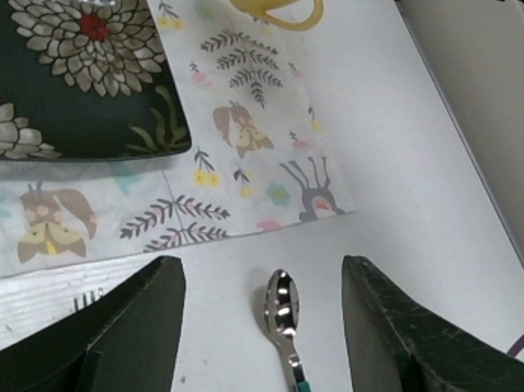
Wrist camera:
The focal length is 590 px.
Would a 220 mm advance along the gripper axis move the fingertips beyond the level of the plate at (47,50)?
no
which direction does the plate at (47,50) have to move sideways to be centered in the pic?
right
